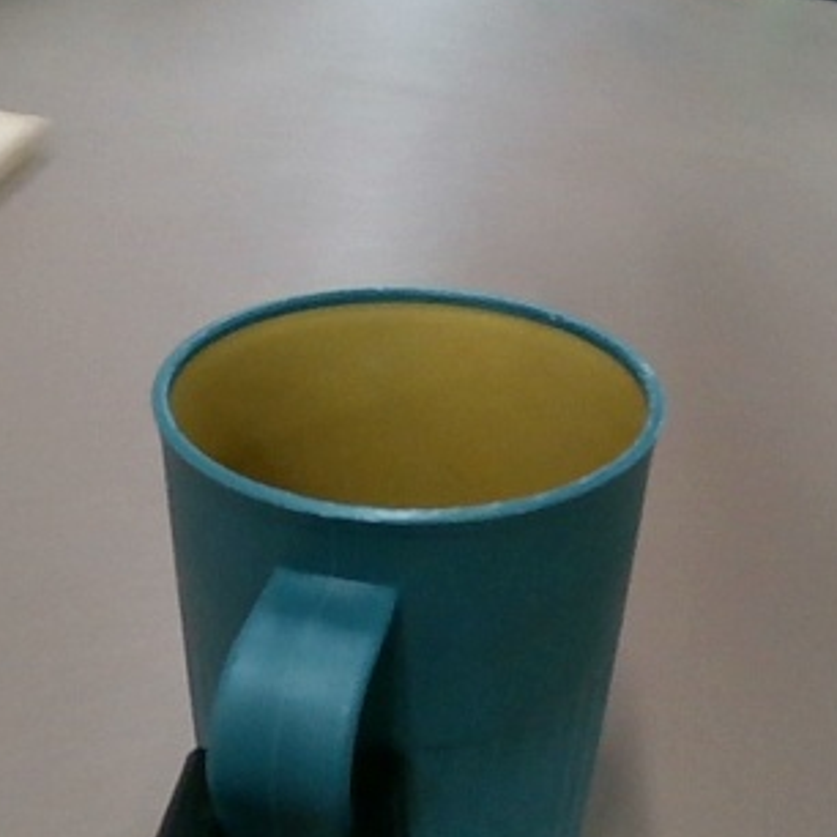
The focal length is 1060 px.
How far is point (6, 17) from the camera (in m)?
0.733
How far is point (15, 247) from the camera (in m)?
0.429
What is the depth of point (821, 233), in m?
0.574
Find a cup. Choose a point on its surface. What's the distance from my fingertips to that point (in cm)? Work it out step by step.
Where the fingertips would meet: at (292, 811), depth ≈ 16.4 cm
Cup: at (408, 469), depth ≈ 19.3 cm
Forward = object depth - fingertip depth = 19.3 - 16.4 = 2.9 cm
Right of the fingertips ≈ 1.9 cm
Down from the fingertips ≈ -5.2 cm
Total distance = √(forward² + right² + down²) = √(2.9² + 1.9² + (-5.2)²) = 6.2 cm
